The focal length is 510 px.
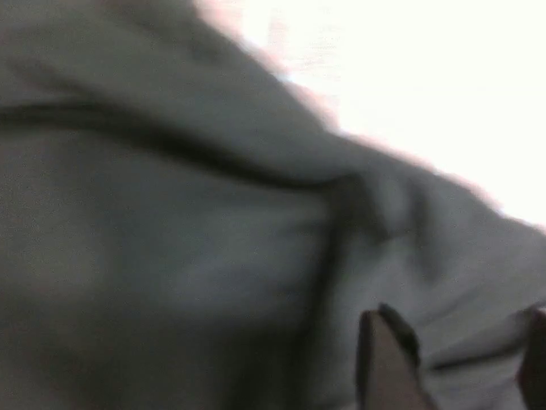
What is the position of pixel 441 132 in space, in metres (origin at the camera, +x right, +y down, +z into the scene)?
(0.078, -0.033, 0.242)

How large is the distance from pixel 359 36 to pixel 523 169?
0.330ft

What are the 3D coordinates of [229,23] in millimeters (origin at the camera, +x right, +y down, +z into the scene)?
(-19, -79, 226)

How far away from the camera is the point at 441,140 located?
242mm

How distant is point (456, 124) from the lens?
24.3cm

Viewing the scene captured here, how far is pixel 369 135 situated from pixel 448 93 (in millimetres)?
43

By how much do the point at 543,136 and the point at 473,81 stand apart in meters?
0.044

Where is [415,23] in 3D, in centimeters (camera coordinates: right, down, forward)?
(6.5, -8.3, 23.9)

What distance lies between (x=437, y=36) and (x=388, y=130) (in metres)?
0.049

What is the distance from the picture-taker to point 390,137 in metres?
0.238

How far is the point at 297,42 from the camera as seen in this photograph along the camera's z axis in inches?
9.07

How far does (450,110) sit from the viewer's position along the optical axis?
24.2 centimetres

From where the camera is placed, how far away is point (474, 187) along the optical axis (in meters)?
0.244

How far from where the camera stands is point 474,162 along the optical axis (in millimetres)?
244

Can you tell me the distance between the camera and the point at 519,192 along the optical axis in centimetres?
24.8

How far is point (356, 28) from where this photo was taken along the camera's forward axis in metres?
0.234
